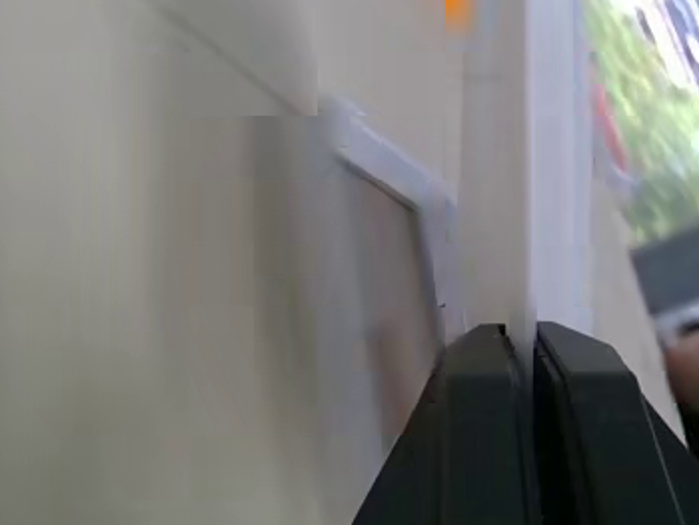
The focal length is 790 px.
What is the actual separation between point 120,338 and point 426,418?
0.446 ft

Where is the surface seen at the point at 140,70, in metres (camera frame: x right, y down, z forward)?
(-0.061, -0.057, 0.246)

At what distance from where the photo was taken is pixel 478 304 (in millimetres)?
94

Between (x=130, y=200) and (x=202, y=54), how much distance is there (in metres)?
0.078

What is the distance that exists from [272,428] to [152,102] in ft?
0.336

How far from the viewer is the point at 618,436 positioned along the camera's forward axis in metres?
0.067

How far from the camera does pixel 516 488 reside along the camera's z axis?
0.064 m

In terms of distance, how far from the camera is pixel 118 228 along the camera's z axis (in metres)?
0.210

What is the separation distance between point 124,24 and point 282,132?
0.067 metres

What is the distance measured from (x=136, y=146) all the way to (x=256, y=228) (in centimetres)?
4.6

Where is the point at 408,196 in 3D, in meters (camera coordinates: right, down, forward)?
(0.027, -0.029, 0.353)

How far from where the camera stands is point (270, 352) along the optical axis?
239 mm

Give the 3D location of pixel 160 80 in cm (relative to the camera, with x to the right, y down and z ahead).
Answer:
(-5.7, -5.6, 25.1)

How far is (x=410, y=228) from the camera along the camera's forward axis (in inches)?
13.58

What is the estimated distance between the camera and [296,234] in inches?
10.77

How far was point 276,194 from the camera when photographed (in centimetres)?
27.5

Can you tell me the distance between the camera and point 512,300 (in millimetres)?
91

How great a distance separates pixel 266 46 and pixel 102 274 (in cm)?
14.4
